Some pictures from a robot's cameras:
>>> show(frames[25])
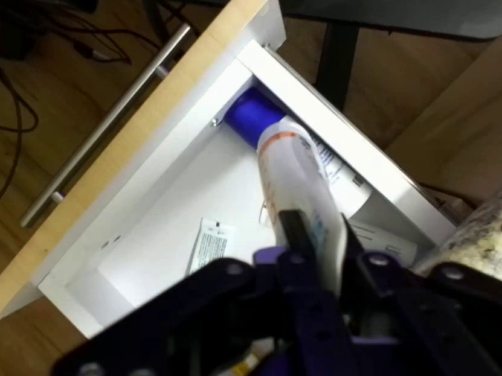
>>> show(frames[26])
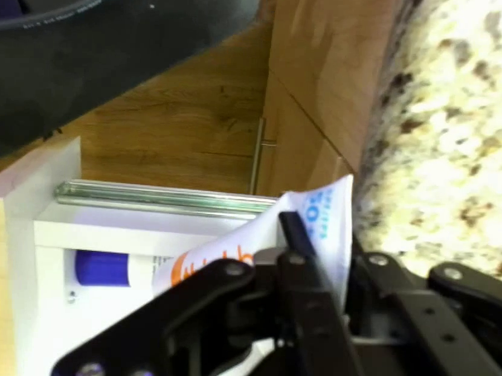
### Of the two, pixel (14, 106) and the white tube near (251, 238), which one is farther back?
pixel (14, 106)

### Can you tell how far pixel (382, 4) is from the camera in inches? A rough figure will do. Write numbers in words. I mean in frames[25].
thirteen inches

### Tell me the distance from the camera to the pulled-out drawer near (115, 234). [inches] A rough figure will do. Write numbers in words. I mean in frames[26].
ten inches

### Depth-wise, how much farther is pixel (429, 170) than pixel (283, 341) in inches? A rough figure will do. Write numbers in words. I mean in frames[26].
three inches

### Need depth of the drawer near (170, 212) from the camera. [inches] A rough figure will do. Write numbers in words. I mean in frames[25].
fifteen inches

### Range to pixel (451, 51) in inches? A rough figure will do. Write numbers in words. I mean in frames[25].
forty inches

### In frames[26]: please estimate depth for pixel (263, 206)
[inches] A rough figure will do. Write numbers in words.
twelve inches

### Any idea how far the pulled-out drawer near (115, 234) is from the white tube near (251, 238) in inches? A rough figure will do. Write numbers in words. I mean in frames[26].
four inches

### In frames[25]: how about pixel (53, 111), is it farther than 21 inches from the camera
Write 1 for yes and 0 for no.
1

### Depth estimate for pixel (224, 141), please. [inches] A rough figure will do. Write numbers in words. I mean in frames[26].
forty-two inches

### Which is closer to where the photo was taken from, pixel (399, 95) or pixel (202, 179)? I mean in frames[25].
pixel (202, 179)

